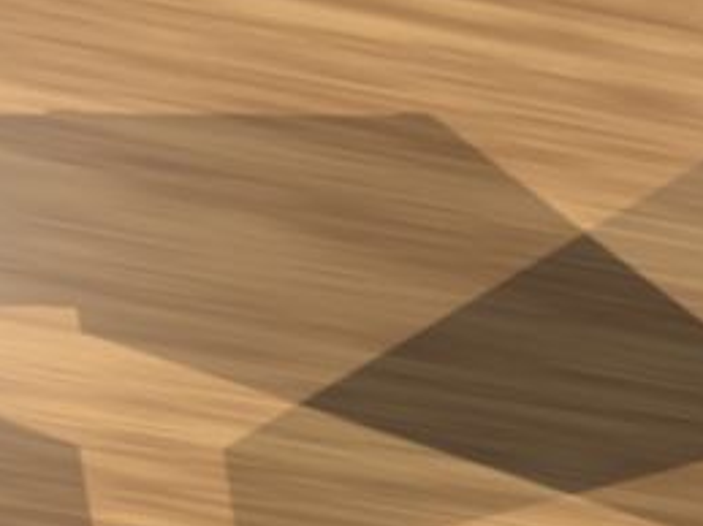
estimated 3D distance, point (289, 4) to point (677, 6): 3.9 cm
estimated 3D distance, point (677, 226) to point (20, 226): 7.1 cm
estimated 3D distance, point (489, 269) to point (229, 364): 3.2 cm
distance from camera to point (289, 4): 10.5 cm
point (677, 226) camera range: 10.4 cm
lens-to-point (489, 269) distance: 10.9 cm
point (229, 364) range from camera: 11.9 cm
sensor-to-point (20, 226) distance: 11.8 cm
